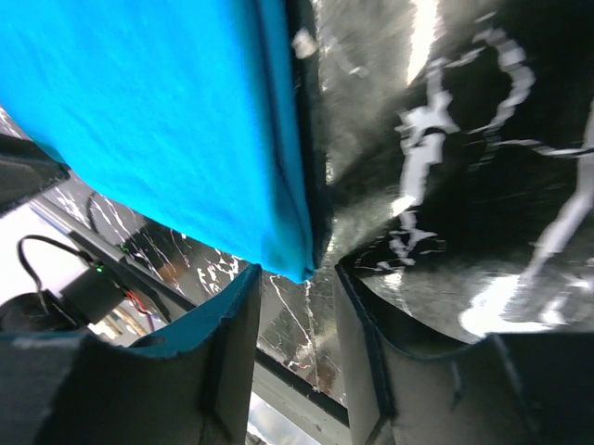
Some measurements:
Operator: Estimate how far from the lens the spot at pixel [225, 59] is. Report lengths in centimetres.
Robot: The camera is 10.0cm from the spot at pixel [225, 59].
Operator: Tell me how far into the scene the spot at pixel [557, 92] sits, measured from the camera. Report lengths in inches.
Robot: The camera is 2.6in from the spot at pixel [557, 92].
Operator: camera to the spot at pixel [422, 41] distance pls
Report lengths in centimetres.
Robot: It's about 7.4cm away.
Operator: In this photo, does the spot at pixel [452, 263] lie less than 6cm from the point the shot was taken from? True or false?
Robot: false
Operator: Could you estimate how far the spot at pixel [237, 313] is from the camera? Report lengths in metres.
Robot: Approximately 0.094m.
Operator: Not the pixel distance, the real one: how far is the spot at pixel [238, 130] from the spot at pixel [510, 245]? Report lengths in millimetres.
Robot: Around 86mm, point to point.
